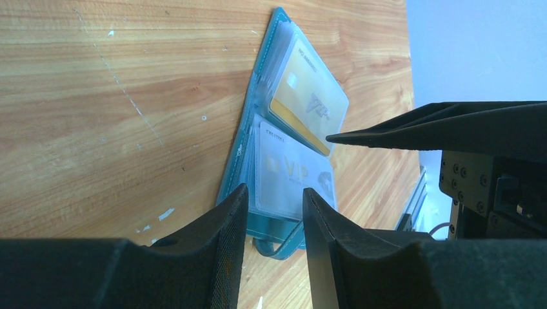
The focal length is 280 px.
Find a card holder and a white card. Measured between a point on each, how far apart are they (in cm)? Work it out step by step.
Card holder: pixel (248, 138), depth ≈ 16.8 cm
White card: pixel (290, 174), depth ≈ 18.7 cm
Offset in the image plane ≈ 3.5 cm
Depth offset = 18.7 - 16.8 = 1.9 cm
Total distance = √(offset in the image plane² + depth offset²) = √(3.5² + 1.9²) = 4.0 cm
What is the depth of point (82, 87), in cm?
10.7
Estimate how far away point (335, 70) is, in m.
0.284
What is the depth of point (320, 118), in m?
0.219
